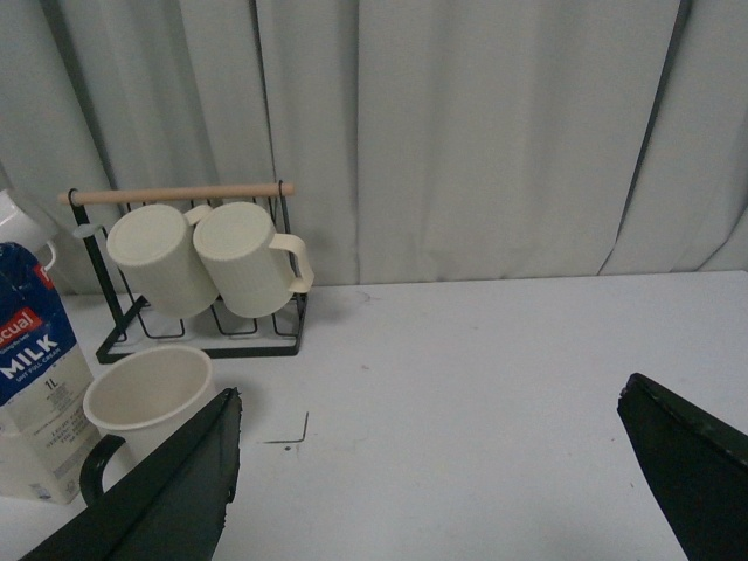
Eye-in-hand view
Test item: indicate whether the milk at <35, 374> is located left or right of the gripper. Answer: left
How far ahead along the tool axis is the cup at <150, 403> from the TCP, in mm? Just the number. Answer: 221
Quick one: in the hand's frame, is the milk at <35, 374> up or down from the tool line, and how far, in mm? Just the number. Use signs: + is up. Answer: -143
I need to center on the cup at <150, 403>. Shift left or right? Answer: left
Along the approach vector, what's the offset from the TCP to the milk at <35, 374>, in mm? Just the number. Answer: 169
